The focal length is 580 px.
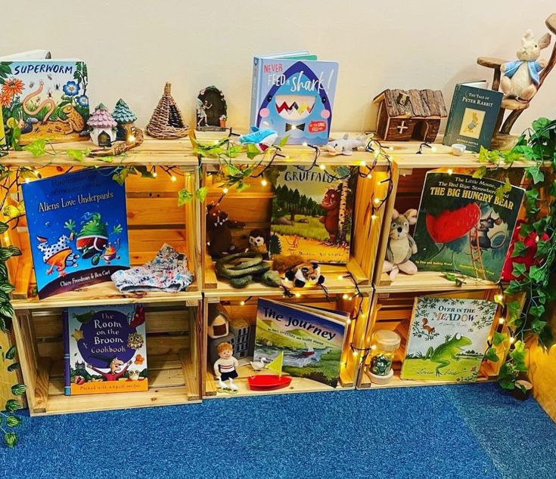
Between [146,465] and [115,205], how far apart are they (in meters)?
0.83

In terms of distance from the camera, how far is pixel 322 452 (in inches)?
74.9

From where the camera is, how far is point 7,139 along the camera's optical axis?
1657 mm

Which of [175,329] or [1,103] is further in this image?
[175,329]

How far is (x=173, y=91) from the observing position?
193 centimetres

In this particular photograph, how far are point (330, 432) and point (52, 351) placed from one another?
1094 millimetres

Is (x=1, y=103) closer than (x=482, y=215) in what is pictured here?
Yes

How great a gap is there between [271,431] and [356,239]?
0.75m

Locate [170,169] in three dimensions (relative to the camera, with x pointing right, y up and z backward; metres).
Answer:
(-0.36, 0.24, -1.96)

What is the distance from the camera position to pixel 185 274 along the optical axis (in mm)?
1928

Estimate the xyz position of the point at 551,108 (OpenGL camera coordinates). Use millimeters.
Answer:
(1042, 499, -2199)

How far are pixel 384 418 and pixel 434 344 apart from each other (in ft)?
1.15

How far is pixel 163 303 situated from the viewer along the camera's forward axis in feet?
7.22

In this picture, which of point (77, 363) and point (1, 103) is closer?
point (1, 103)

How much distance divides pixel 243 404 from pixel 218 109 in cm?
104

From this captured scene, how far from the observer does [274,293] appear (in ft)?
6.47

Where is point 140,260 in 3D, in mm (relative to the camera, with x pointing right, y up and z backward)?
(-497, -75, -2086)

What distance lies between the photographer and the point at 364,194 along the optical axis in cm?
203

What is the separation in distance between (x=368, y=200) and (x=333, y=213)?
0.43 feet

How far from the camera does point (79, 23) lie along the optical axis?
1798 mm

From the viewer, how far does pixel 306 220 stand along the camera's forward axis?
80.3 inches
